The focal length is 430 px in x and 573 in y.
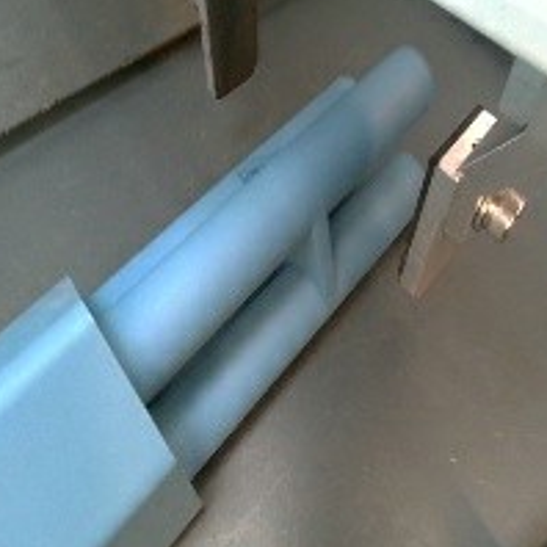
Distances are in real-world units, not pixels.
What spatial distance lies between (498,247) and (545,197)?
0.029m

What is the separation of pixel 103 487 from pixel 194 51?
168mm

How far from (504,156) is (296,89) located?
0.394ft

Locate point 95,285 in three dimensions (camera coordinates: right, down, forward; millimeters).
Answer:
(-66, 3, 163)

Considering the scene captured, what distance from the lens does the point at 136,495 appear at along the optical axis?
92 millimetres

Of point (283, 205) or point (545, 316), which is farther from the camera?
point (545, 316)

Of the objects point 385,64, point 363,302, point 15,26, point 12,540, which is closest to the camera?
point 12,540

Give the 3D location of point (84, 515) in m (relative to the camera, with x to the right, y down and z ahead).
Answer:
(-0.037, 0.035, 0.087)

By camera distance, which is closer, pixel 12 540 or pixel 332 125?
pixel 12 540

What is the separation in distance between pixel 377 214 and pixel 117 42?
0.441ft

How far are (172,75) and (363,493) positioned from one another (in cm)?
16.0

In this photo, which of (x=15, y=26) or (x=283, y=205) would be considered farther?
(x=15, y=26)

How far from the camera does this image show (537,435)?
0.439 feet

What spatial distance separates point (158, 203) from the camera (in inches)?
6.94

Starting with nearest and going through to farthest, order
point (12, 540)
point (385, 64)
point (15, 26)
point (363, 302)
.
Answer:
point (12, 540) → point (385, 64) → point (363, 302) → point (15, 26)

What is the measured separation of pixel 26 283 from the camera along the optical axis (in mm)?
165

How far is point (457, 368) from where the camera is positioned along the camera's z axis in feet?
0.471

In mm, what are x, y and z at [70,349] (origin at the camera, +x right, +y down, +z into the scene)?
(-38, 11, 83)

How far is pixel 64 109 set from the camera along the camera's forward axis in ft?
0.642

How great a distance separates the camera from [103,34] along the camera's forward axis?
193 millimetres

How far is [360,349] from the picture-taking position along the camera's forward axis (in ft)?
0.487

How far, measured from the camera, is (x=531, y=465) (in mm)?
131

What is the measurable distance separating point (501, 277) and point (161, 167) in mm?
138
